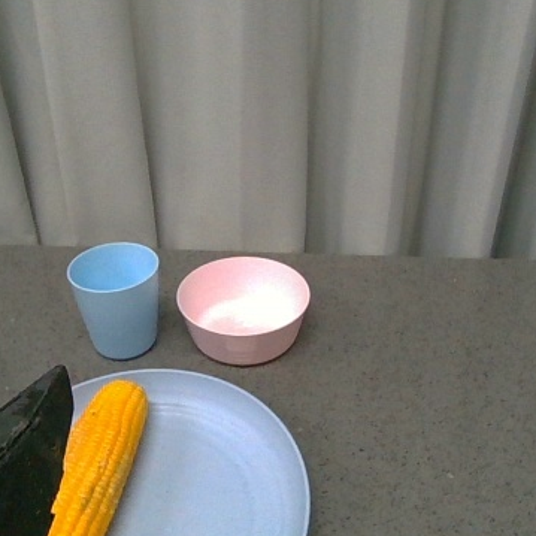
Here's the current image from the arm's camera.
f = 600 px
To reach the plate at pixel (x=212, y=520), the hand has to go left.
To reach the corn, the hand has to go left.
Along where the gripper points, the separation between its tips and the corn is 20 cm.
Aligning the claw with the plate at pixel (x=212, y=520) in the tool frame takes 4 cm left and 28 cm down.
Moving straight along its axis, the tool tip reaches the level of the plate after 17 cm.
